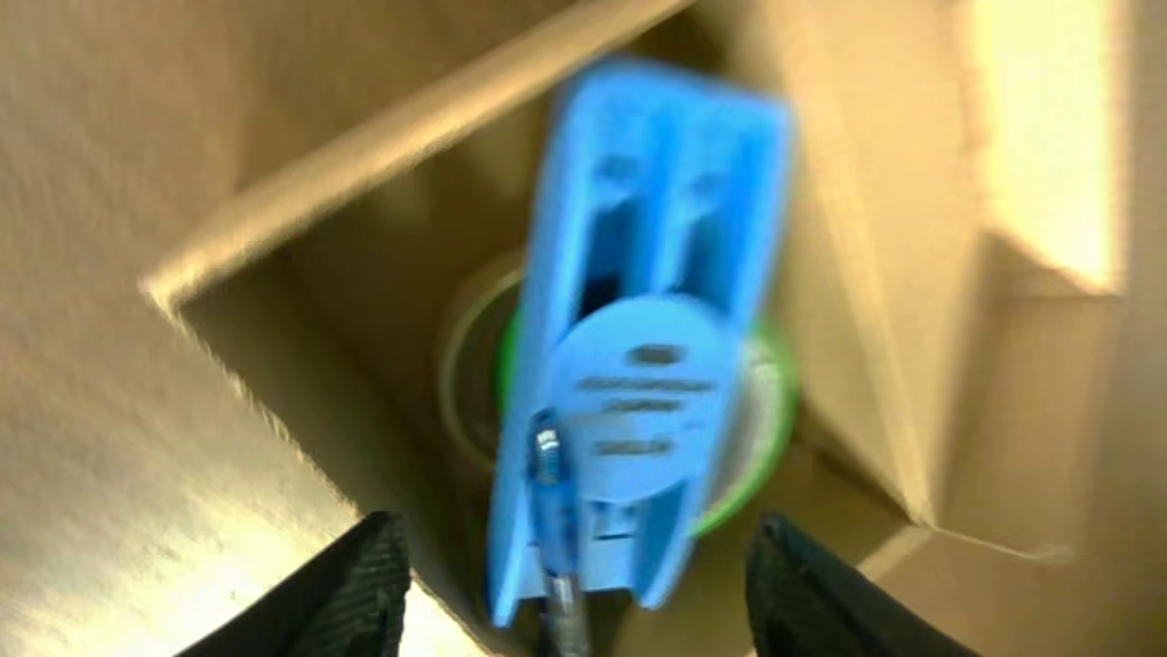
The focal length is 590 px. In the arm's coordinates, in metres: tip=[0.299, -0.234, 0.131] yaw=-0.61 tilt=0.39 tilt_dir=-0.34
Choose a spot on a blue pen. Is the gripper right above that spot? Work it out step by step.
Blue pen: pixel (553, 480)
Going straight down, the gripper lands at: (442, 295)
Gap right in the picture ~ 0.011 m
Gap up in the picture ~ -0.021 m
Picture right, in the arm's axes = (cos(yaw), sin(yaw)) = (cos(-0.61), sin(-0.61)) = (0.820, -0.573)
Picture up, in the arm's axes = (-sin(yaw), cos(yaw)) = (0.573, 0.820)
Move = gap right * picture right + gap up * picture up = 0.011 * (0.820, -0.573) + (-0.021) * (0.573, 0.820) = (-0.003, -0.024) m
Target = tip + move = (0.299, -0.234) + (-0.003, -0.024) = (0.296, -0.258) m
Distance to move = sqrt((-0.003)**2 + (-0.024)**2) = 0.024 m
Lined up (within 0.02 m)? 0.024 >= 0.02, so no
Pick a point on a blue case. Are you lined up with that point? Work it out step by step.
Blue case: pixel (666, 161)
Going straight down, the gripper lands at: (442, 295)
Gap right in the picture ~ 0.039 m
Gap up in the picture ~ 0.054 m
Picture right, in the arm's axes = (cos(yaw), sin(yaw)) = (cos(-0.61), sin(-0.61)) = (0.820, -0.573)
Picture up, in the arm's axes = (-sin(yaw), cos(yaw)) = (0.573, 0.820)
Move = gap right * picture right + gap up * picture up = 0.039 * (0.820, -0.573) + 0.054 * (0.573, 0.820) = (0.063, 0.022) m
Target = tip + move = (0.299, -0.234) + (0.063, 0.022) = (0.362, -0.212) m
Distance to move = sqrt(0.063**2 + 0.022**2) = 0.067 m
Lined up (within 0.02 m)? 0.067 >= 0.02, so no
